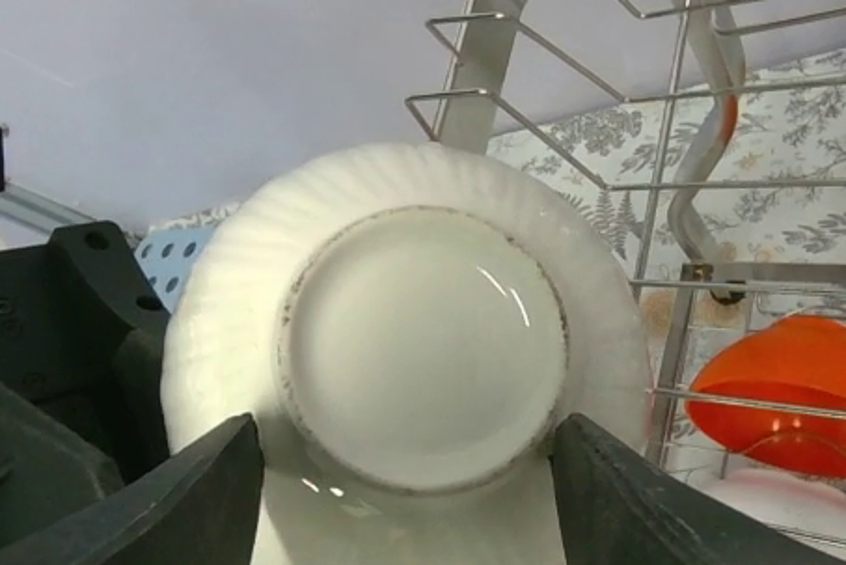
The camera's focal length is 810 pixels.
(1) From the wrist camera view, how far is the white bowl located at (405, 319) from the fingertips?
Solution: 0.022 m.
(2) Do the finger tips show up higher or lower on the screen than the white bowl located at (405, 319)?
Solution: Lower.
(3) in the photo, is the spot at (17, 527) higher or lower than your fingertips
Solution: Lower.
